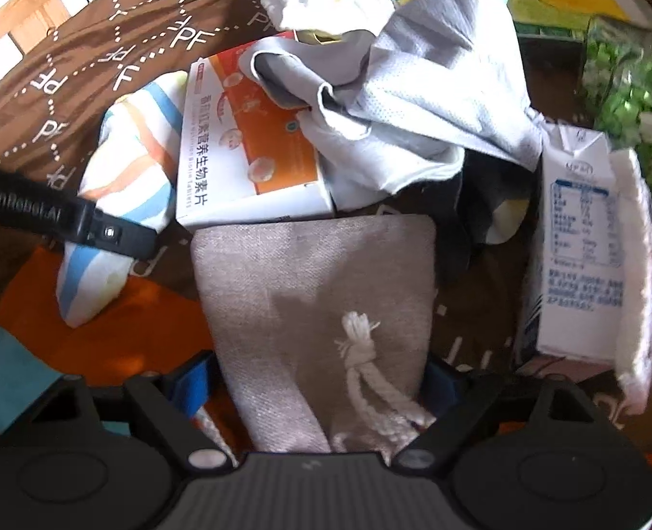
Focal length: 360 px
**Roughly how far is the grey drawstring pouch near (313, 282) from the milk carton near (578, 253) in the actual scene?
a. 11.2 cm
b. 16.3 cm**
a

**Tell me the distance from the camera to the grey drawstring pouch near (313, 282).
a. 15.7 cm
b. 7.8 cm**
a

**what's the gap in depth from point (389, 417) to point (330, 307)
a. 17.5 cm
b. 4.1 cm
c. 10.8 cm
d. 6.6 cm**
b

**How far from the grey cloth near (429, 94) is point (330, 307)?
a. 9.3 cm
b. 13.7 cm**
a

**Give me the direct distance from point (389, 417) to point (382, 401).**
0.8 cm

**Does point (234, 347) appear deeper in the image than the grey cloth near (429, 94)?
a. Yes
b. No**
a

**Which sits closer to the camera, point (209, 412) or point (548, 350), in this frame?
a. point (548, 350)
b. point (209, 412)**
a

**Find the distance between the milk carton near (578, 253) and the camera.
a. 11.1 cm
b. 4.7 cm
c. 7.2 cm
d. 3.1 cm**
a

